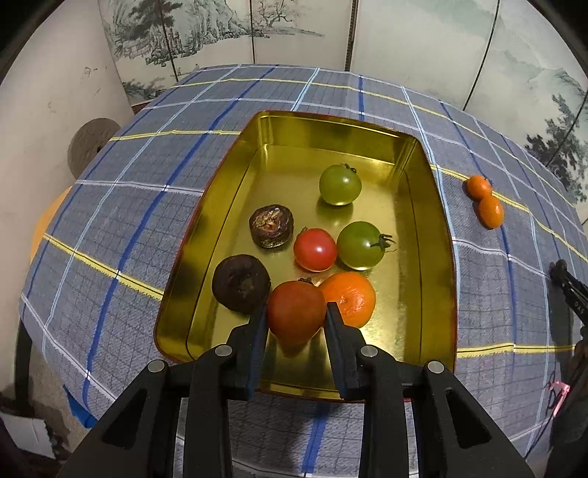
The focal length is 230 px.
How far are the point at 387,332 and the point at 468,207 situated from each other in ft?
0.628

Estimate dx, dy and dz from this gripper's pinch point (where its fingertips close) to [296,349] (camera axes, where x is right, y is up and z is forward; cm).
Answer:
(0.2, -3.6, 1.6)

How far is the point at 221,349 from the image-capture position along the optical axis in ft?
0.248

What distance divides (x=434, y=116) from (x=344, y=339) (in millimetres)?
464

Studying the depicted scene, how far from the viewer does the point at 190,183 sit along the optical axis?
0.219m

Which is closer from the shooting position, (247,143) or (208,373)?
(208,373)

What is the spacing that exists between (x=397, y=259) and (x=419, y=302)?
4.2cm

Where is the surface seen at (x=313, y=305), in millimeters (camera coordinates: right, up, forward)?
(9, -27, 104)

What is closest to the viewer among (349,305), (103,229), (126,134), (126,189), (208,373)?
(208,373)

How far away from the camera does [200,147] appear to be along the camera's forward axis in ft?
0.817

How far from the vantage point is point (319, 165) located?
229 millimetres

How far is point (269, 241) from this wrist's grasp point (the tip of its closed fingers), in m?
0.060

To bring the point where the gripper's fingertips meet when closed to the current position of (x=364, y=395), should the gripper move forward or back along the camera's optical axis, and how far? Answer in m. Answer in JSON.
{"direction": "back", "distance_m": 0.068}

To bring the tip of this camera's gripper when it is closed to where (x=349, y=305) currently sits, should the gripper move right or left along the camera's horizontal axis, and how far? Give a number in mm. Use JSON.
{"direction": "right", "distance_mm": 33}

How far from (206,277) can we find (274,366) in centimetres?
8.5

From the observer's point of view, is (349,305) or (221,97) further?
(221,97)

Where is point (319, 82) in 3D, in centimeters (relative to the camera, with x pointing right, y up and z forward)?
(5.1, 33.2, 35.9)

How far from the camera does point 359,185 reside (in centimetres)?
18.4

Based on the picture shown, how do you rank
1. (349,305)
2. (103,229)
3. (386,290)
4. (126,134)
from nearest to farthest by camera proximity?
(349,305), (386,290), (103,229), (126,134)

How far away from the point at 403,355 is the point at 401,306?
0.128 ft

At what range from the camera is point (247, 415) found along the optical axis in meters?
0.122

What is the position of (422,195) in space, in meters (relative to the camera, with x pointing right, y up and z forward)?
(0.118, 0.049, 0.181)

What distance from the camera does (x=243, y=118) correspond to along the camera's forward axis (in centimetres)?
28.2

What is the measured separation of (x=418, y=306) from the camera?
15.8 centimetres

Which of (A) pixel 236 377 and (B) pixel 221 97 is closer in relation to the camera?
(A) pixel 236 377

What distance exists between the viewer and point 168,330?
0.114 m

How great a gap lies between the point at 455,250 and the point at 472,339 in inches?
3.50
